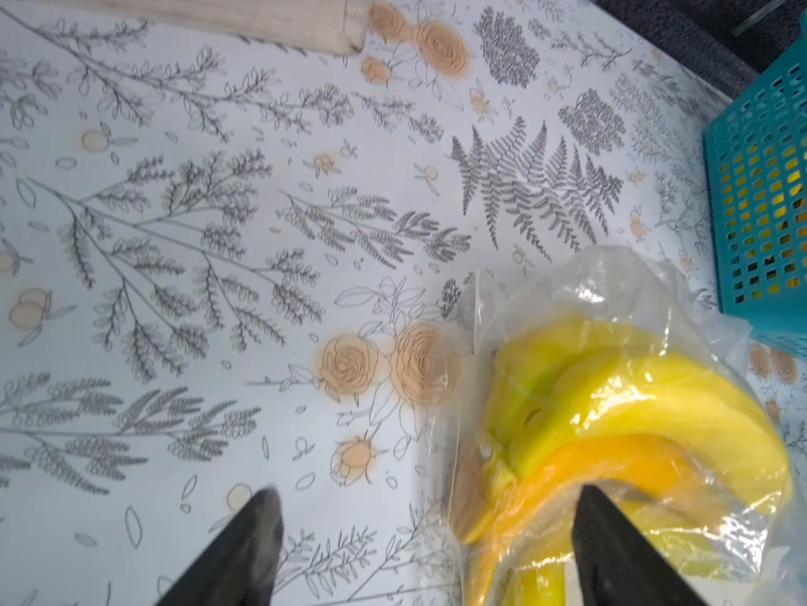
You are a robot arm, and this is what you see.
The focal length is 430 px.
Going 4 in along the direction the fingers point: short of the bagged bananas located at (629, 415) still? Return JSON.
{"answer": false}
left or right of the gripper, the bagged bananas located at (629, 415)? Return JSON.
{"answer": "right"}
